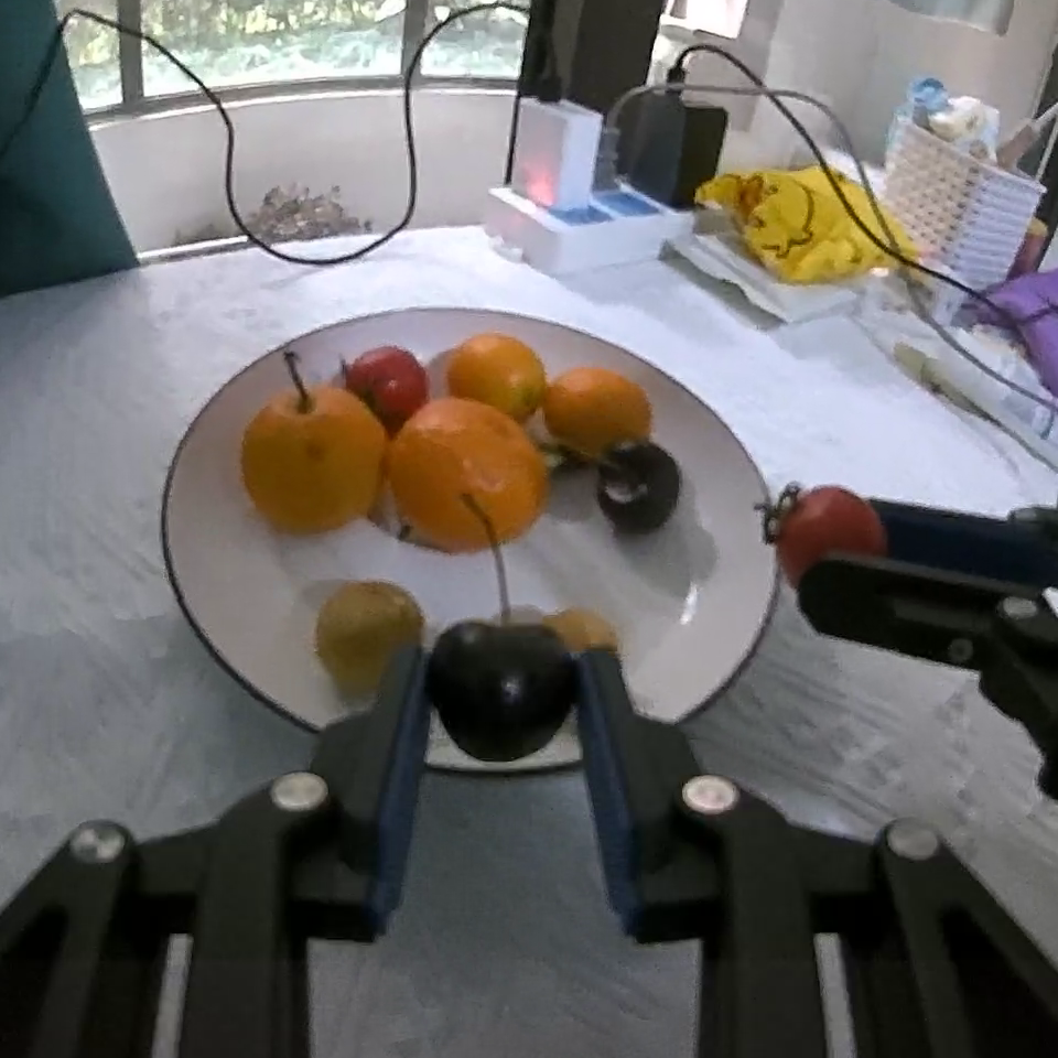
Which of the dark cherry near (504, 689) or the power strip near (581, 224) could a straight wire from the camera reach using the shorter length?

The dark cherry

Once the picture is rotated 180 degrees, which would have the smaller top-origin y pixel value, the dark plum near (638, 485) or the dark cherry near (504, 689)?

The dark cherry

